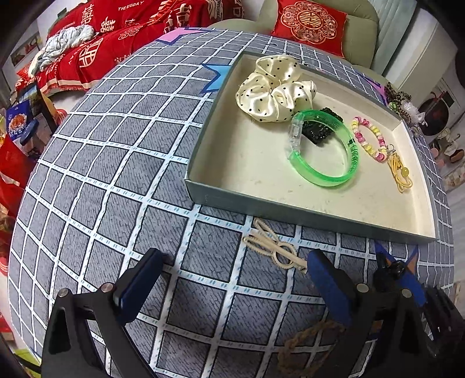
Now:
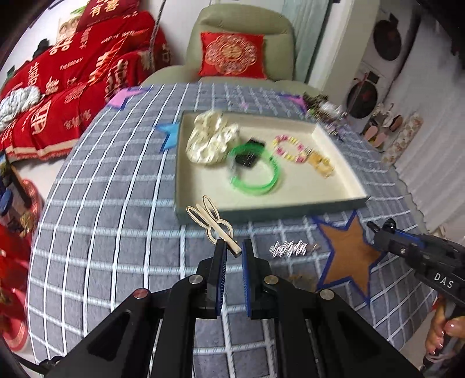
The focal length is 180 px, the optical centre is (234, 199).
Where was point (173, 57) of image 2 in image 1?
[245, 14]
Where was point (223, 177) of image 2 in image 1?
[281, 146]
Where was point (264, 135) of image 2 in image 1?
[341, 111]
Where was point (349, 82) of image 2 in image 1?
[426, 93]
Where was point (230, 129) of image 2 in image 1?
[302, 85]
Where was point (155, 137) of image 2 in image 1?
[199, 76]
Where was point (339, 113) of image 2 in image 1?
[421, 120]
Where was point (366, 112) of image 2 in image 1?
[432, 131]
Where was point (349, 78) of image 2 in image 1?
[426, 89]
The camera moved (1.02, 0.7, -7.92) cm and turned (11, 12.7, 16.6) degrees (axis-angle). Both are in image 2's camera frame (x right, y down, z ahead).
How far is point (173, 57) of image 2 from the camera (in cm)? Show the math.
Match in image 1: (245, 14)
Lens distortion: too large to triangulate
Estimated depth ≈ 119.4 cm
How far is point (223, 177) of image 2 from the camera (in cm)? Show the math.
Match in image 1: (281, 146)
Lens distortion: small
Without the rotation = (281, 146) rotated by (-11, -12.7, -16.6) degrees = (228, 178)
Shift in x = 228 − 223 = 5 px, too small to triangulate
Estimated depth ≈ 24.6 cm
